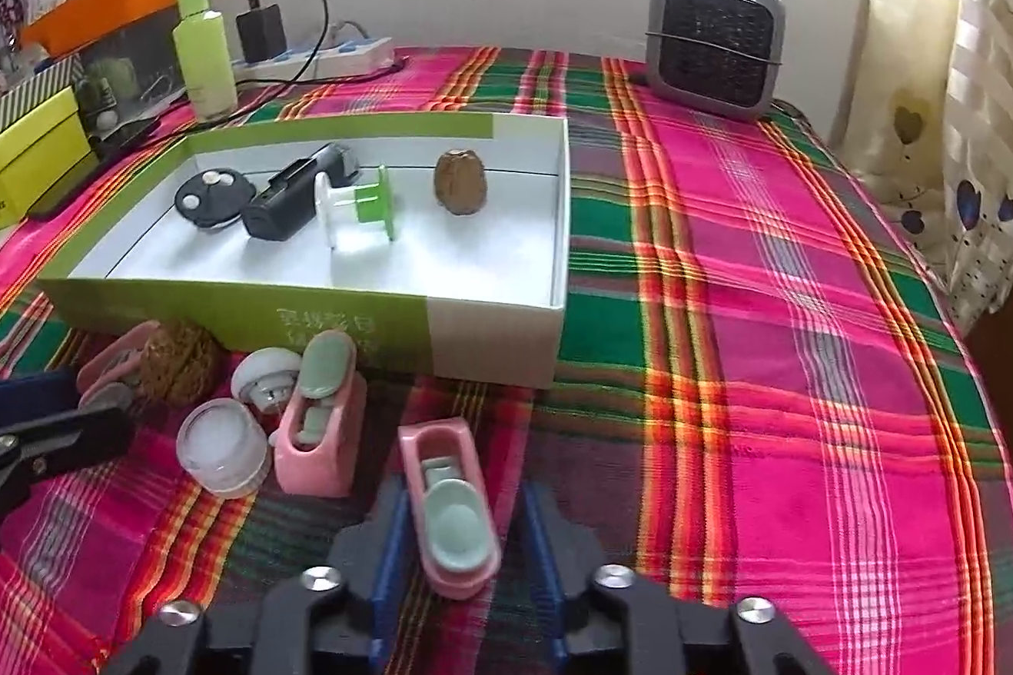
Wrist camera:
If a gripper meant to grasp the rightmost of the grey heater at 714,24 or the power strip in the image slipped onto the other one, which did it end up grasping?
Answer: The power strip.
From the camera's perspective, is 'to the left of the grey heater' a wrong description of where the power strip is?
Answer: No.
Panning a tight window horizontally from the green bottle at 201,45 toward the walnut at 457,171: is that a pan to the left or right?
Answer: Right.
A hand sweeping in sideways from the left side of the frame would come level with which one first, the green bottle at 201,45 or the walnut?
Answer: The green bottle.
